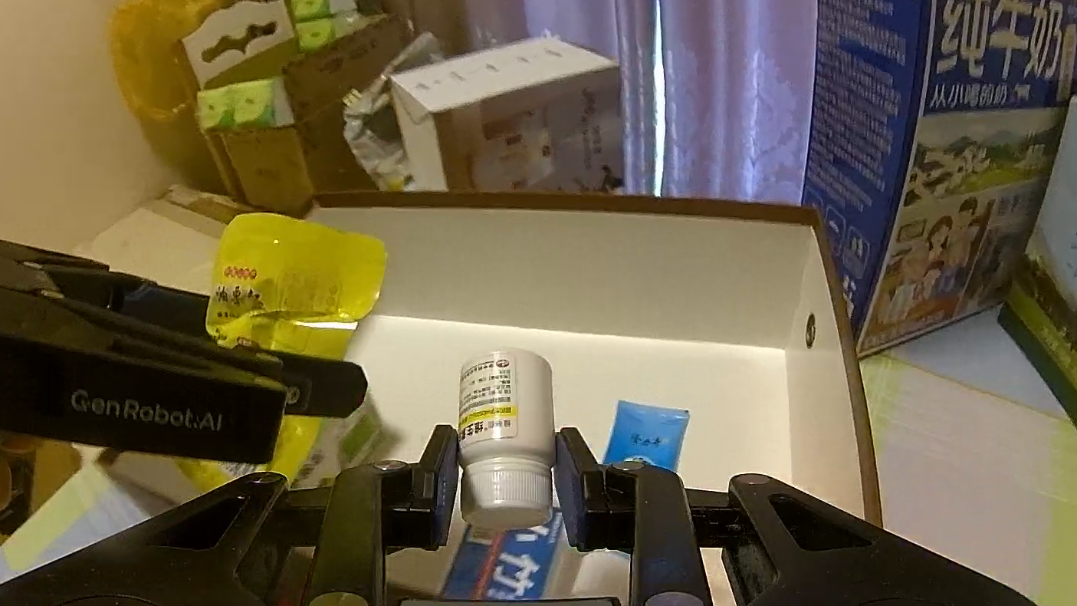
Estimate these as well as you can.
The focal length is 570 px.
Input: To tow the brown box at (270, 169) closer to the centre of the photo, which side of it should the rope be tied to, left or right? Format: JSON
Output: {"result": "right"}
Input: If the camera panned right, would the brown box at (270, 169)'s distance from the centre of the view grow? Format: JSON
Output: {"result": "yes"}
